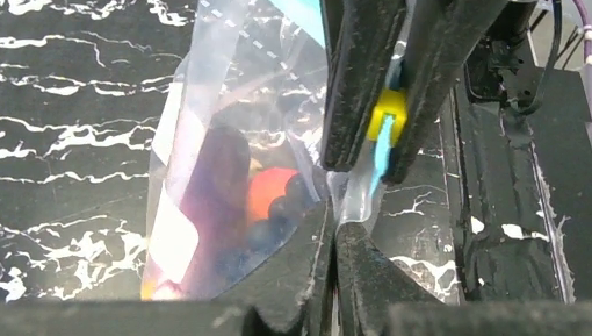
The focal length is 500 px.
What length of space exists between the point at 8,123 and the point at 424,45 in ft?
1.411

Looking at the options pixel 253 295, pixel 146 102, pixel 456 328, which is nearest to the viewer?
pixel 456 328

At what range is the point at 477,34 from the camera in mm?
105

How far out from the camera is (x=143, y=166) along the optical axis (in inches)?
16.53

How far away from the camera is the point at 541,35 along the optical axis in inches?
19.56

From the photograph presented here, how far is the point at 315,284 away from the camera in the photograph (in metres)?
0.092

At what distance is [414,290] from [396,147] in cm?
4.5

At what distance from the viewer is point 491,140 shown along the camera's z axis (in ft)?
1.413

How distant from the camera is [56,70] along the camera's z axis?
1.567ft

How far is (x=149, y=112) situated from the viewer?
45.0 cm

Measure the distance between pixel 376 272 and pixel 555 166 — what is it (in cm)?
37.9

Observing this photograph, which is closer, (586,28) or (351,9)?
(351,9)

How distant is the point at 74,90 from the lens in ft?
1.525

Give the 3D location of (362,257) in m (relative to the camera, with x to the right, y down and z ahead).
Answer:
(0.014, 0.018, 0.102)

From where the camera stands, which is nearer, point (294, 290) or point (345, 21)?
point (294, 290)

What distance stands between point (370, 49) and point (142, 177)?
0.338 m

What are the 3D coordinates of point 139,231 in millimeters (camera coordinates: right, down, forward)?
(-116, 48, 389)

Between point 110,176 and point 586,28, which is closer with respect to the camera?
point 110,176

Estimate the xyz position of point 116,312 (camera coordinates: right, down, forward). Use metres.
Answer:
(-0.012, 0.010, 0.035)

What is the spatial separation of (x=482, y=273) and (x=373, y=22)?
310 mm

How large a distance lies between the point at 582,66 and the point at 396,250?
28.4 centimetres

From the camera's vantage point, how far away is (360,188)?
0.134 metres

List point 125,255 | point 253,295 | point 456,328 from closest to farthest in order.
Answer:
point 456,328, point 253,295, point 125,255
